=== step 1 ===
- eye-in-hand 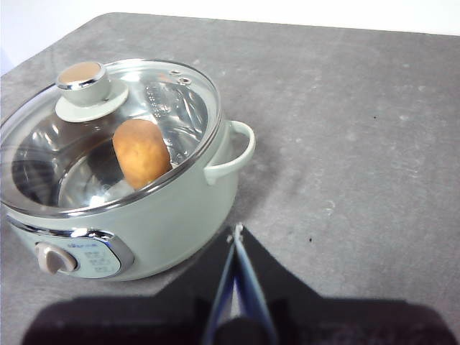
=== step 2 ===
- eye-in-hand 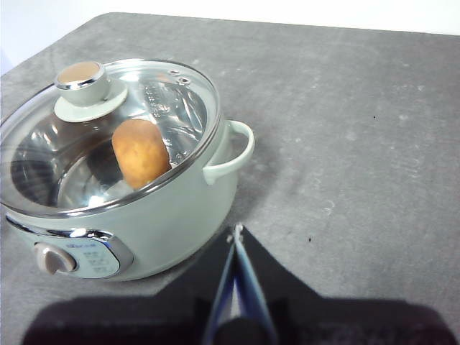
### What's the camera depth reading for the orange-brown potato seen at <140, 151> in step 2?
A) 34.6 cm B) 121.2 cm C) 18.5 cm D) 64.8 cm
A

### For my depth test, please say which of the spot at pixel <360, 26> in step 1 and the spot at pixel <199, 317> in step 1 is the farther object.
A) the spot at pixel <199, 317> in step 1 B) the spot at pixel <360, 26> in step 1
B

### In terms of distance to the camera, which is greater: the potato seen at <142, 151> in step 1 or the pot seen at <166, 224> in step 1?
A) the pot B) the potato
B

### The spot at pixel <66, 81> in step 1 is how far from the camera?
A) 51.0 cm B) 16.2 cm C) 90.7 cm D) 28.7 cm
D

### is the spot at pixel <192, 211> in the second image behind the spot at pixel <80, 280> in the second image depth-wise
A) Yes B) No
B

